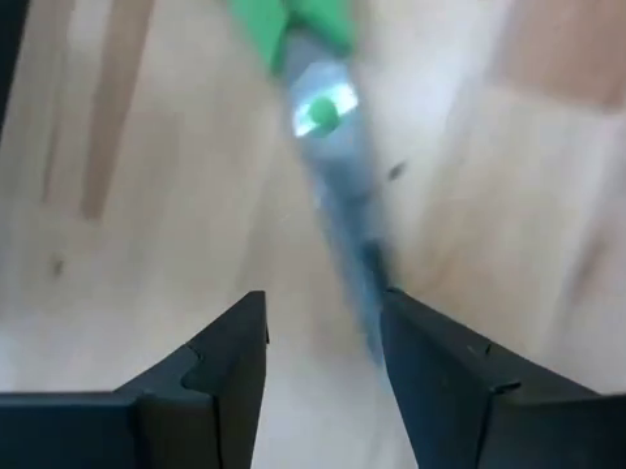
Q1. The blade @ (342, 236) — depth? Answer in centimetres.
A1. 11.9 cm

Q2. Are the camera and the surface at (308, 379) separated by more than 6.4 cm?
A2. Yes

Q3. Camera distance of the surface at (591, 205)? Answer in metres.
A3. 0.118 m

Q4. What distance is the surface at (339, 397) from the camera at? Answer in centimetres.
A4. 12.2 cm

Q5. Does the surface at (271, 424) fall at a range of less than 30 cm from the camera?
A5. Yes

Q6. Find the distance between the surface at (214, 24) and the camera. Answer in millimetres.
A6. 116 mm

